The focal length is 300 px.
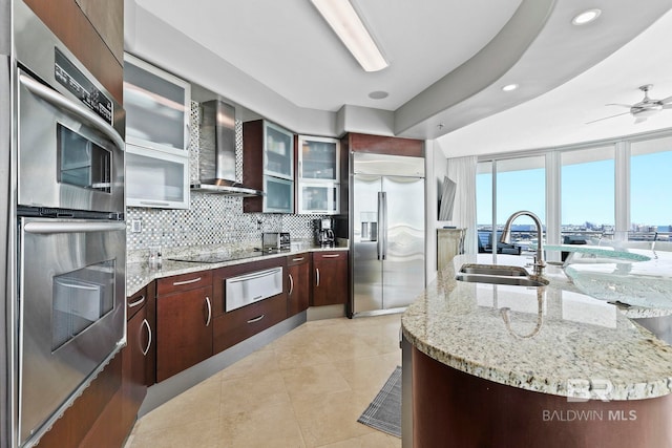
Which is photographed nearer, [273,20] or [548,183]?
[273,20]

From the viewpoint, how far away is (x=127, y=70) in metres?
2.04

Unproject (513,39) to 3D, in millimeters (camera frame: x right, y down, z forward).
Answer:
(1293, -1342, 2156)

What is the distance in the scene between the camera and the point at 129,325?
1551 millimetres

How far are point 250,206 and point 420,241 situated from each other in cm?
230

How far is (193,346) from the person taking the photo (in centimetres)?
216

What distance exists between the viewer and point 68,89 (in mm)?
811

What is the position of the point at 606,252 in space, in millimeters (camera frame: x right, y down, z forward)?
(1559, 163, 1712)

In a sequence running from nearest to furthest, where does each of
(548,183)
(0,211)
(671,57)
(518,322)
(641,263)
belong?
(0,211), (518,322), (641,263), (671,57), (548,183)

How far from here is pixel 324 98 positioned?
357 cm

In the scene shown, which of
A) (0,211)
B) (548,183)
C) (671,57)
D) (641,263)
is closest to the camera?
(0,211)

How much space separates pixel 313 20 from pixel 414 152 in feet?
7.83

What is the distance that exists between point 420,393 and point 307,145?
11.4 ft

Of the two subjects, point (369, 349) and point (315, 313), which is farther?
point (315, 313)

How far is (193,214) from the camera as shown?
9.33 feet

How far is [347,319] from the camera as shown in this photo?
3.79 metres

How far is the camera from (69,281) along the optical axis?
804 millimetres

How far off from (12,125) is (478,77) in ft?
9.86

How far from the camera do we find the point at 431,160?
13.8 ft

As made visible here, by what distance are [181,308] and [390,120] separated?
3286 mm

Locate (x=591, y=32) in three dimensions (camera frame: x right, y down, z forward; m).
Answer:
(1.59, -1.19, 1.84)

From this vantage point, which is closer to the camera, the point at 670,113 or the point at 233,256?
the point at 233,256

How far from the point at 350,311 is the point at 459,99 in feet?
8.91
